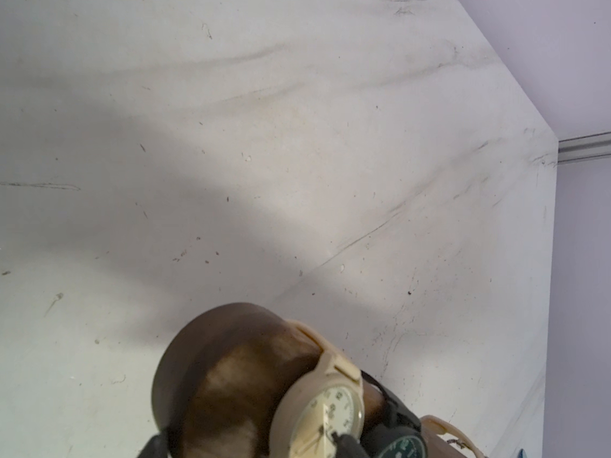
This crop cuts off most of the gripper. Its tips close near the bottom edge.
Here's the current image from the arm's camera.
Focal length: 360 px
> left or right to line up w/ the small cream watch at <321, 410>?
Right.
